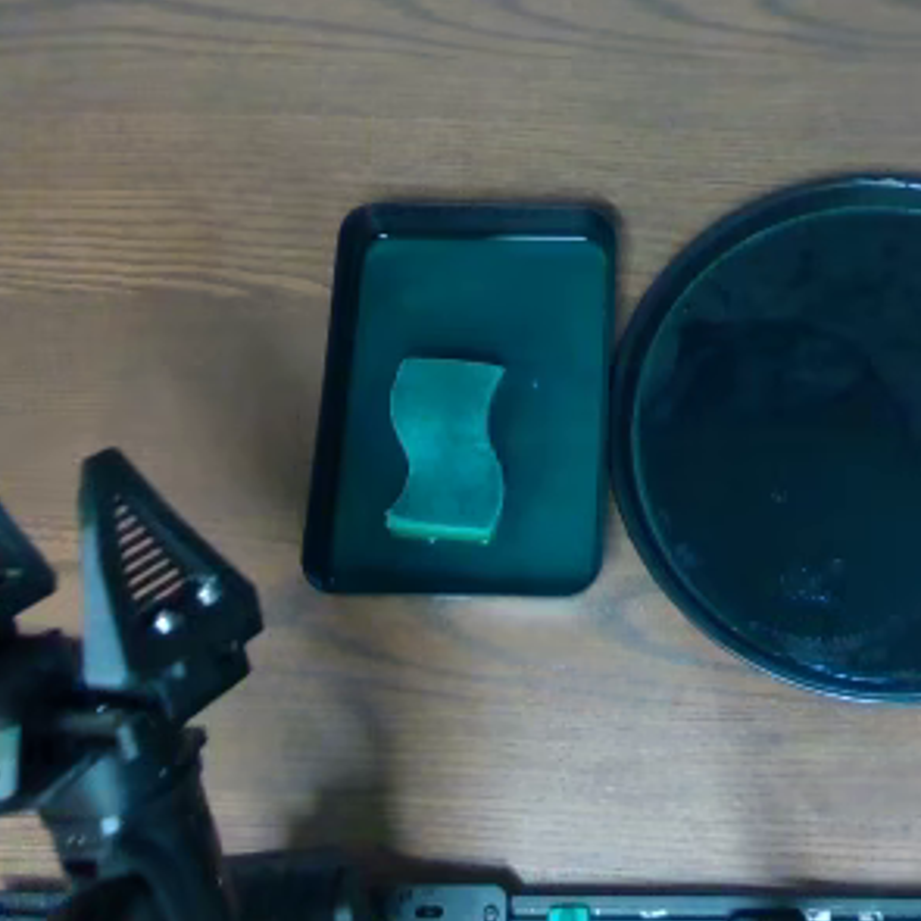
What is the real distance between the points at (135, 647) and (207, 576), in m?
0.045
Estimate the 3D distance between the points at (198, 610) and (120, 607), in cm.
3.9
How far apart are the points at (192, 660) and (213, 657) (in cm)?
1.1
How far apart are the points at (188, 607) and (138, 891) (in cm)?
11.1
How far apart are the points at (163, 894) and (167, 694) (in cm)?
7.8
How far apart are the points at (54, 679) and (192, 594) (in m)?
0.054
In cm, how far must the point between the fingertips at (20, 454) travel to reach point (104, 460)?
4.1
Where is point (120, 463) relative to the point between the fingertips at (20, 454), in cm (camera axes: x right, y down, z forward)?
4.0, 0.3, -1.2
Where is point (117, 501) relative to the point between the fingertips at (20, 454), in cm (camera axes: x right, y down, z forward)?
4.1, 1.5, -1.7
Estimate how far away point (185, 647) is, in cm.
48.9
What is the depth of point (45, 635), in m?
0.565
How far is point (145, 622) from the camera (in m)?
0.478
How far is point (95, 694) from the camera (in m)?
0.520
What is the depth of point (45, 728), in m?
0.500
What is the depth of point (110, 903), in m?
0.497
